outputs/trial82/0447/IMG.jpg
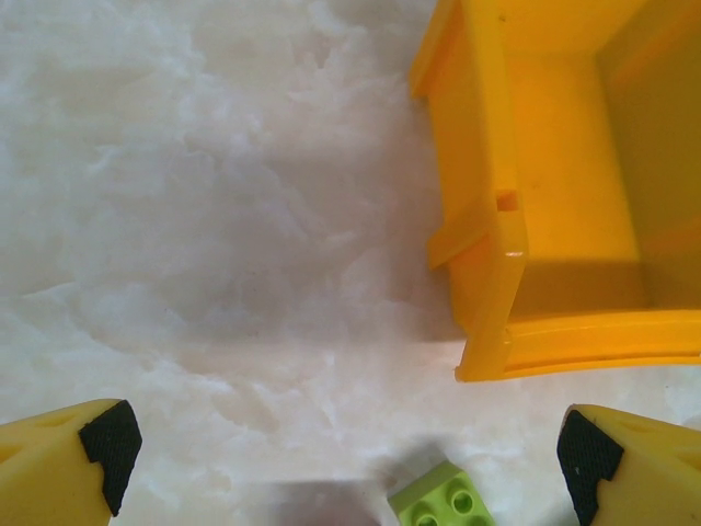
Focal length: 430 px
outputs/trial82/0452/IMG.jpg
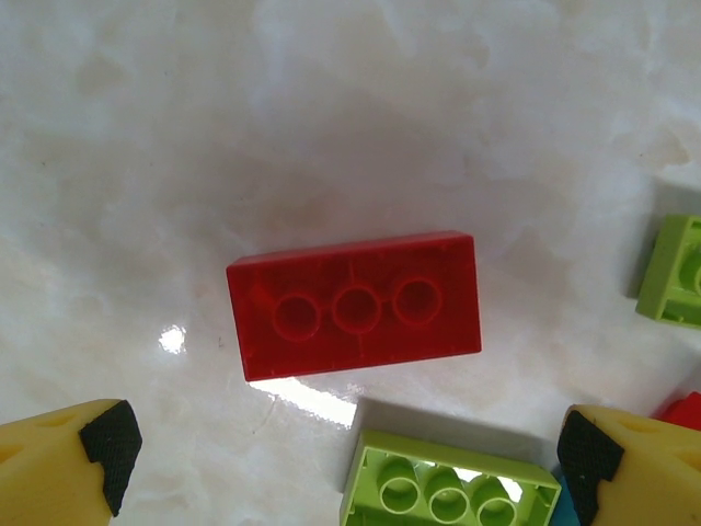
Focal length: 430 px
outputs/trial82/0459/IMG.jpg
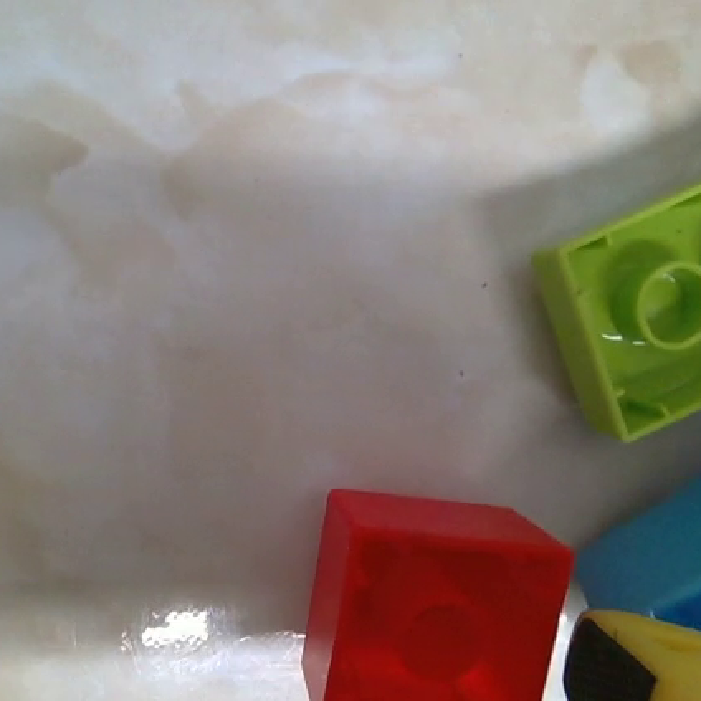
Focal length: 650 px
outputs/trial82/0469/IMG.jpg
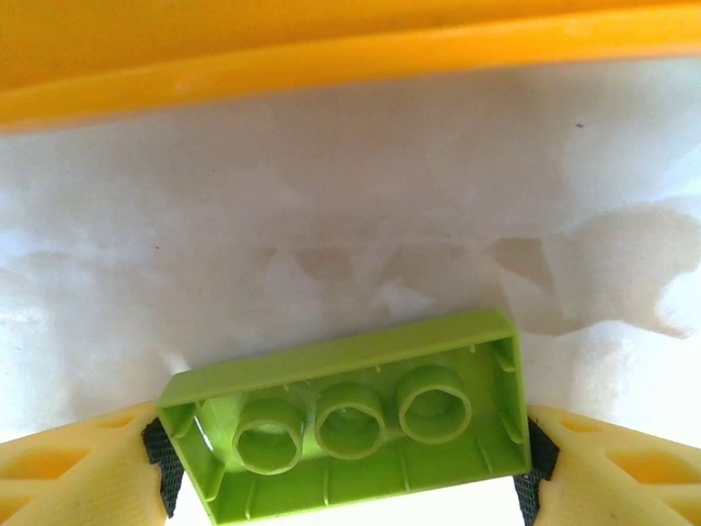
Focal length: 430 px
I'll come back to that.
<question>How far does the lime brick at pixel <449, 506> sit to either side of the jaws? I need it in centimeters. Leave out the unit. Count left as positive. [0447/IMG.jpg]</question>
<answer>-3.9</answer>
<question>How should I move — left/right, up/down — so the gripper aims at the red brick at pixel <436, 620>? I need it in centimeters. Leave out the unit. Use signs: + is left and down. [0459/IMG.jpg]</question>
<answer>[-2.4, -0.3]</answer>
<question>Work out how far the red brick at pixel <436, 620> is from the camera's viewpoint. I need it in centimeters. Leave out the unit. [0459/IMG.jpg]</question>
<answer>9.4</answer>
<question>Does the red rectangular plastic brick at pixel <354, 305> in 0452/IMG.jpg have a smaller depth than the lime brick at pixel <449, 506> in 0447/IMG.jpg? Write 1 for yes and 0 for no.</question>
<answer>1</answer>
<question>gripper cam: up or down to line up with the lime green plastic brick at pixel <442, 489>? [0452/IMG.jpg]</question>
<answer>down</answer>
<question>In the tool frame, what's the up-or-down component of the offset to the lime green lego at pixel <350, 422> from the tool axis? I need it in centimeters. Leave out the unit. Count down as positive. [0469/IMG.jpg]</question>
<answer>-0.8</answer>
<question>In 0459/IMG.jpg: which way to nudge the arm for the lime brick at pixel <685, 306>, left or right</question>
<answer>right</answer>
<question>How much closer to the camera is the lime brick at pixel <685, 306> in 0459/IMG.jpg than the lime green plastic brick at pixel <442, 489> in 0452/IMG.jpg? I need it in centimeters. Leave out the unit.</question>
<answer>3.3</answer>
